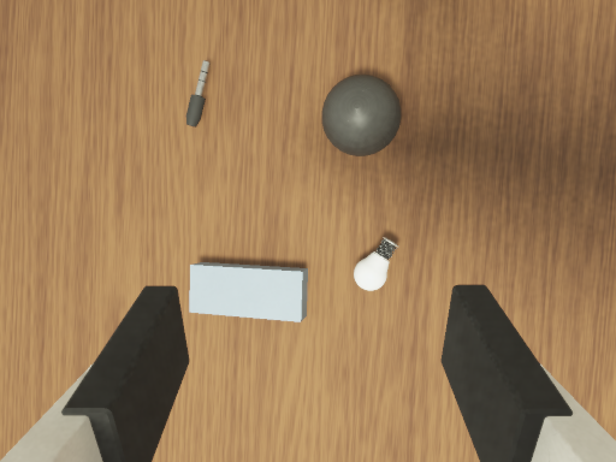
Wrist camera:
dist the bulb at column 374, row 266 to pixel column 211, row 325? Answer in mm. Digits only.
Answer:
154
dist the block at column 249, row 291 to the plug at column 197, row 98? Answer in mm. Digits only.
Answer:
164
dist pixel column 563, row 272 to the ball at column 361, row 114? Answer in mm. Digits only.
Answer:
186
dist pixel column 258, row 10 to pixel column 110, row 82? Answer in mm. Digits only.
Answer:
148
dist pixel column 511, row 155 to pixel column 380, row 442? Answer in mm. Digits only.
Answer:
243
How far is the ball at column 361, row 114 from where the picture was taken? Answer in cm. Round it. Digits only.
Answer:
28
